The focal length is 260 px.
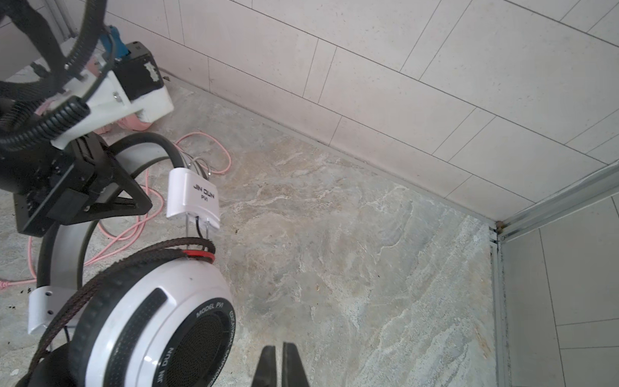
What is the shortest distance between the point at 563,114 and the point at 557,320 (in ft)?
1.087

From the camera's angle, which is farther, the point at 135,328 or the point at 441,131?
the point at 441,131

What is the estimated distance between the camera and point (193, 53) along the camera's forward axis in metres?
0.599

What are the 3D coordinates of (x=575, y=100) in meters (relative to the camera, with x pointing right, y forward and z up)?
(0.408, 0.468, 0.133)

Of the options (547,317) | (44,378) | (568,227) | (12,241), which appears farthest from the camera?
(568,227)

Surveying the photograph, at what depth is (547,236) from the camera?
59.1 centimetres

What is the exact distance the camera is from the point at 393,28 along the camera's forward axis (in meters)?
0.466

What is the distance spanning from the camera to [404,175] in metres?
0.672

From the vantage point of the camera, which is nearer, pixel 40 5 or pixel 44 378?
pixel 44 378

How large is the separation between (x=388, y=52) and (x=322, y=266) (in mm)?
377

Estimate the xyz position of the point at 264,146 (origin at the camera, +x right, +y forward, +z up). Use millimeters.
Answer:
(-107, 592, 97)

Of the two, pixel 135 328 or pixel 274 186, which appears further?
pixel 274 186

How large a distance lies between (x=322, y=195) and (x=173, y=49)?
486 millimetres

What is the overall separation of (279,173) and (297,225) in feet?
0.400

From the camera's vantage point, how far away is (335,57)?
0.523 metres

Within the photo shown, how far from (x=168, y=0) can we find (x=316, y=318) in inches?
25.86

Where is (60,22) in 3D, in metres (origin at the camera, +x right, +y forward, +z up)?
(-0.630, 0.611, 0.406)

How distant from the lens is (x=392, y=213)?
0.591 m

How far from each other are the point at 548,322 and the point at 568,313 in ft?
0.114

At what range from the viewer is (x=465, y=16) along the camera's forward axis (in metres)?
0.431

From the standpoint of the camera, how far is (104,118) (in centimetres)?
17.7

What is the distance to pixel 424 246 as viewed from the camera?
22.42 inches

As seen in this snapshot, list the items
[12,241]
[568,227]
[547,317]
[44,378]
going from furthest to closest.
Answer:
[568,227], [547,317], [12,241], [44,378]
